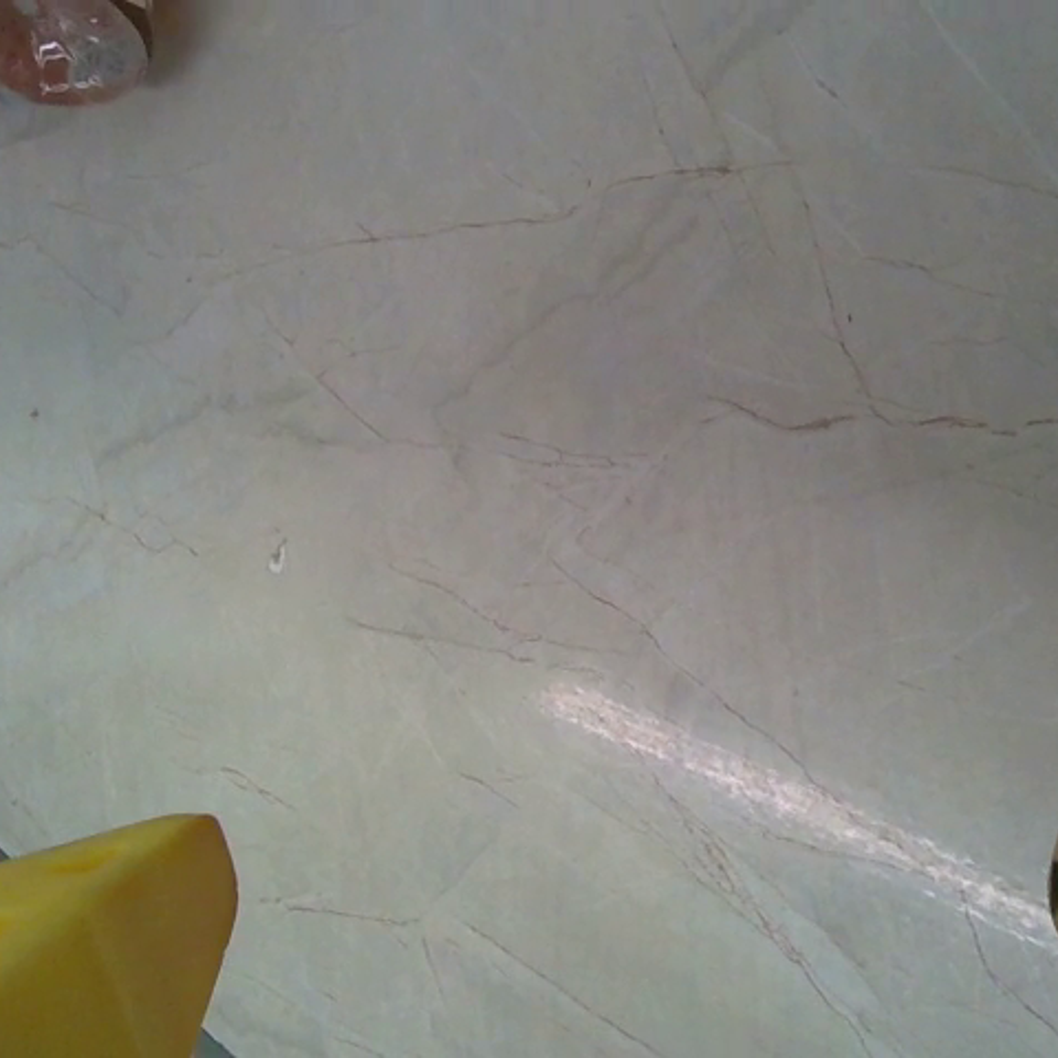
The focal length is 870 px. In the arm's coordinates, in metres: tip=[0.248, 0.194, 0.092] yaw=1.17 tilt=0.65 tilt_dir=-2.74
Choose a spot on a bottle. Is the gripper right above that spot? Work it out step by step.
Bottle: at (12, 60)
Where the gripper would land: (846, 704)
Offset right in the image ≈ -0.223 m
Offset up in the image ≈ 0.166 m
Image right, in the arm's axes = (cos(yaw), sin(yaw)) = (cos(1.17), sin(1.17)) = (0.390, 0.921)
Image up, in the arm's axes = (-sin(yaw), cos(yaw)) = (-0.921, 0.390)
Move = offset right × image right + offset up × image up = -0.223 × (0.390, 0.921) + 0.166 × (-0.921, 0.390) = (-0.240, -0.141) m
Goal = tip + move = (0.248, 0.194) + (-0.240, -0.141) = (0.008, 0.053) m
Length of the move = √((-0.240)² + (-0.141)²) = 0.278 m
Lined up (within 0.02 m)? 0.278 ≥ 0.02, so no
